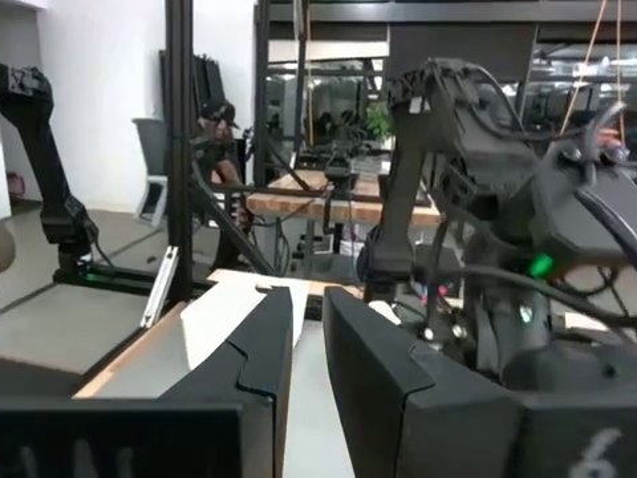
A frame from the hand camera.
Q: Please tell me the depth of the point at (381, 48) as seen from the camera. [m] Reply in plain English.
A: 4.48 meters from the camera.
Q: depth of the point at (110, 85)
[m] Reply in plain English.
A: That's 3.92 meters.
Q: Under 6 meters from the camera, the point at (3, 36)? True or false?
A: True
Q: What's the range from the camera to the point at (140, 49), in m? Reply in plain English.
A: 3.81 meters, roughly.
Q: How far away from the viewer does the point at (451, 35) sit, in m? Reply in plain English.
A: Roughly 4.30 meters from the viewpoint.
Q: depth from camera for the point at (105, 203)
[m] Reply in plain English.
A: Estimated at 4.24 meters.
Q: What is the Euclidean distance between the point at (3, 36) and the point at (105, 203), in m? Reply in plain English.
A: It's about 1.82 meters.
